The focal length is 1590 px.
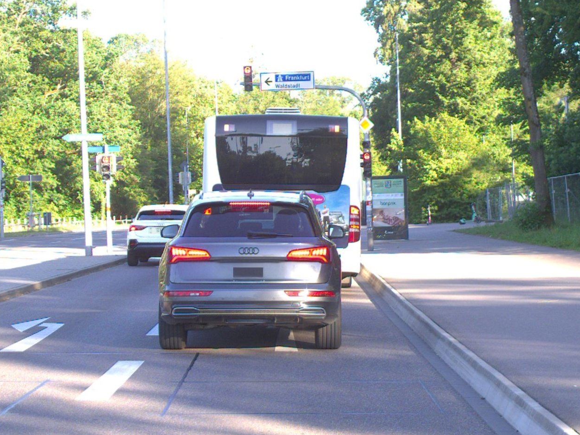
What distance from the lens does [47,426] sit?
10943mm

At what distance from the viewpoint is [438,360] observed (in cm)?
1555

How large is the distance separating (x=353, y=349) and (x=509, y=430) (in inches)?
217

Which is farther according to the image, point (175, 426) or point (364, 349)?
point (364, 349)

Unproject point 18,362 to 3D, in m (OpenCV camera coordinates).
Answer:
(-2.62, 1.38, 15.31)

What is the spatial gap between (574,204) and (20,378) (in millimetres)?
52371

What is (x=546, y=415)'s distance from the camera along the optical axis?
10392 millimetres

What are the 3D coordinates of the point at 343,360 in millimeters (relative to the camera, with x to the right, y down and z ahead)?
(525, 1385, 15525)

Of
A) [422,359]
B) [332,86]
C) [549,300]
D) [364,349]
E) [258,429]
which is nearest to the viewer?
[258,429]

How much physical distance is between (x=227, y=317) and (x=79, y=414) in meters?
4.20

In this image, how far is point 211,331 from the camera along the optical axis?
53.5 feet

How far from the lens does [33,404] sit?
40.5 feet

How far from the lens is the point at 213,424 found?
11.1 metres

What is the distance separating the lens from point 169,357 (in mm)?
15942

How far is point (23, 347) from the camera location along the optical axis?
16.7 metres

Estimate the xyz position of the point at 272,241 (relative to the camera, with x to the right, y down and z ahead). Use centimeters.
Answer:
(-17, 24, 1568)

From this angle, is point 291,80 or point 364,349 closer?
point 364,349

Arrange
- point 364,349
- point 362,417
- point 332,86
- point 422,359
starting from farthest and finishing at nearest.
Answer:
point 332,86 → point 364,349 → point 422,359 → point 362,417

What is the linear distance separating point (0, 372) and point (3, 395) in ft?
5.72

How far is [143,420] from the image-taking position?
11.2m

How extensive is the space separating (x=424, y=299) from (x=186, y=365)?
780 centimetres

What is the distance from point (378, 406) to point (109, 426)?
219cm

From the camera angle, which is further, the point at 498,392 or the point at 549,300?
the point at 549,300
